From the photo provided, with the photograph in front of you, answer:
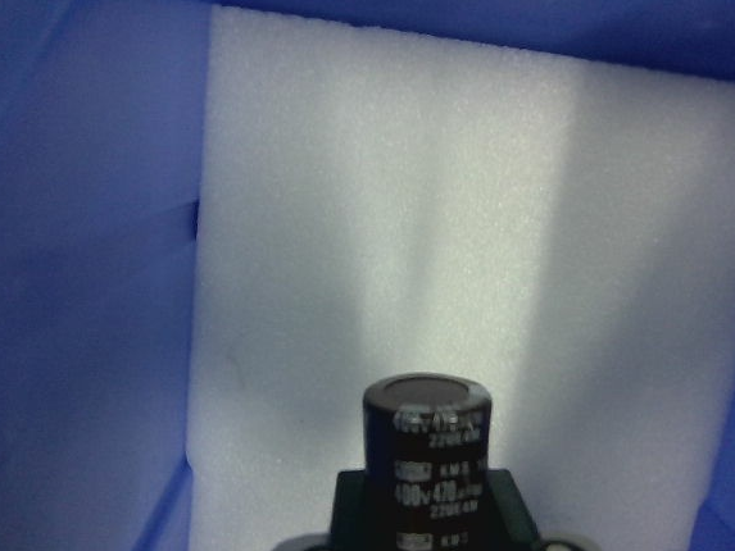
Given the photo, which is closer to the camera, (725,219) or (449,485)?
(449,485)

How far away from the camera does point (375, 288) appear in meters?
0.195

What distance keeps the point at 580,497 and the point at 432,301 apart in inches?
3.68

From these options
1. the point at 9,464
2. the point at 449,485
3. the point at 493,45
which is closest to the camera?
the point at 9,464

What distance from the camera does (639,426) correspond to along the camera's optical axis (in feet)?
0.686

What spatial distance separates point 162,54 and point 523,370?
146 mm

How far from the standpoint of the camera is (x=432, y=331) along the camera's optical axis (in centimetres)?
19.9

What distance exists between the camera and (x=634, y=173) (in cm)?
19.1

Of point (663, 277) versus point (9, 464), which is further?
point (663, 277)

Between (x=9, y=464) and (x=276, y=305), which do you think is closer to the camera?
(x=9, y=464)

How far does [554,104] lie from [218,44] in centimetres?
10.5

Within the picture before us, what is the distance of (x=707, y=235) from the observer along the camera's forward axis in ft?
0.644

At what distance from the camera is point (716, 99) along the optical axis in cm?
18.7

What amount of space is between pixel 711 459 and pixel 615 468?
0.122 ft

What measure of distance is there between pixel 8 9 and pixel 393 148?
11.8 cm

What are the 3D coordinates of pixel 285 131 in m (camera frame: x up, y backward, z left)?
(0.045, -0.184, 0.025)

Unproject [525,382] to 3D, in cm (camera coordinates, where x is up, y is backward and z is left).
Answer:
(-3.7, -20.4, -5.5)

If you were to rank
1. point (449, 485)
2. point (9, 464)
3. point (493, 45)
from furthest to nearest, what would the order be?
point (493, 45), point (449, 485), point (9, 464)

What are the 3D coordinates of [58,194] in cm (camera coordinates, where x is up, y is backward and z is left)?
(1.3, -9.8, 5.1)

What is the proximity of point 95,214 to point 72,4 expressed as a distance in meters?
0.037

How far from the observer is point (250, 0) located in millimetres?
172

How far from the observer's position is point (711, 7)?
14.7 centimetres

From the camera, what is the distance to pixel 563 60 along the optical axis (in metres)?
0.183
